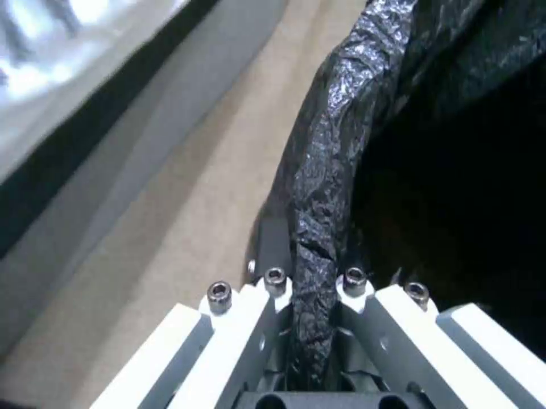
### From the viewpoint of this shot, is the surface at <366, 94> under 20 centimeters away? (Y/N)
Y.

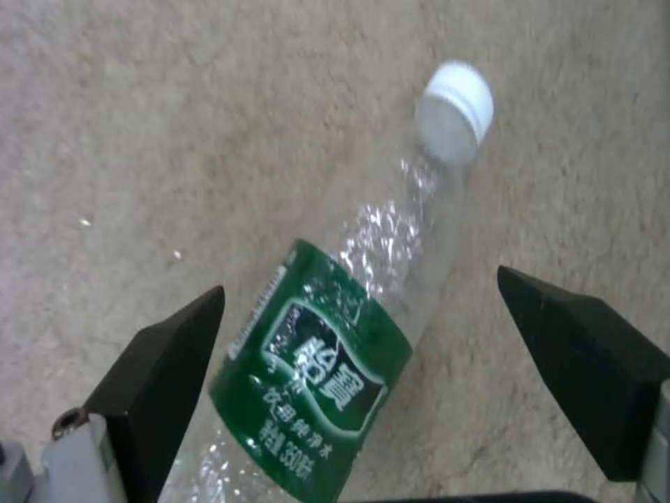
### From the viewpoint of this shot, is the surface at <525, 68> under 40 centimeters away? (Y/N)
Y.

